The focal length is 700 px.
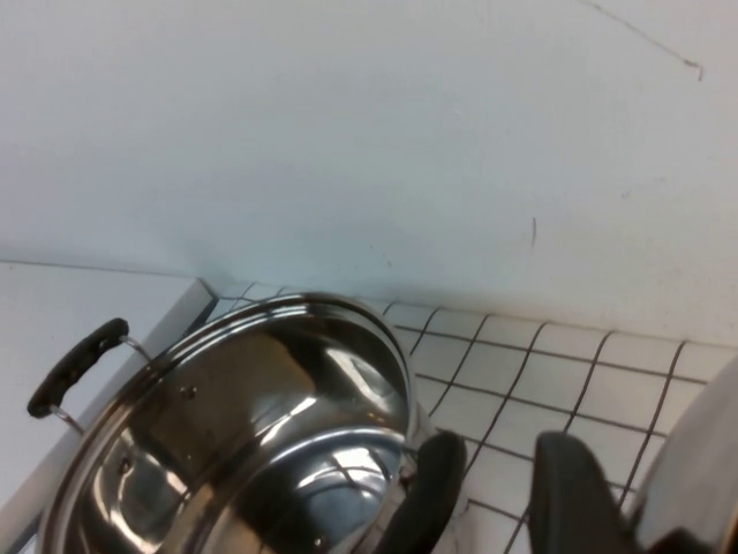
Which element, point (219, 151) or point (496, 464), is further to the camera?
point (219, 151)

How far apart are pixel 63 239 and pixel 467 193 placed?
2.175ft

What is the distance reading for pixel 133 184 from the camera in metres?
0.717

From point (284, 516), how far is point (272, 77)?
308mm

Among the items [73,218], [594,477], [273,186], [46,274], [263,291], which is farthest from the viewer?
[46,274]

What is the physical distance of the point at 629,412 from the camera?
454 mm

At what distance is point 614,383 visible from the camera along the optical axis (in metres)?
0.474

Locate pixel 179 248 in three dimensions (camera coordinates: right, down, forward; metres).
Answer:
(-0.209, -0.049, 0.780)

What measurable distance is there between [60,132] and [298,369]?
0.400 meters

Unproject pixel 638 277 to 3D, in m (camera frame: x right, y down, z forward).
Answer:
(0.177, -0.010, 0.458)

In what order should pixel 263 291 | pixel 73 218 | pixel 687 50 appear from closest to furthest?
pixel 687 50
pixel 263 291
pixel 73 218

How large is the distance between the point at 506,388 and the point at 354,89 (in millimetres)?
236

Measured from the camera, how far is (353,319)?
1.447 feet

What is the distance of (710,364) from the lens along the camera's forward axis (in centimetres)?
45.4

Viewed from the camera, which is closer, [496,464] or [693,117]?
[693,117]

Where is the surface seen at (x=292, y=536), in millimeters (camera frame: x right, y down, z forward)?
(-52, 170, 490)

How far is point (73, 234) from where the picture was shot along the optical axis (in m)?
0.910

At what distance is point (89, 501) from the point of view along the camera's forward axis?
0.428 meters

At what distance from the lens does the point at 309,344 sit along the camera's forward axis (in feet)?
1.566

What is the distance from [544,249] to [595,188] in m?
0.072

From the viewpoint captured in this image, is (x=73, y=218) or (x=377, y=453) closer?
(x=377, y=453)

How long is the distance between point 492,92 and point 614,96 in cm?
6.8

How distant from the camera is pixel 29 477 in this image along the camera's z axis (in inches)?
26.98
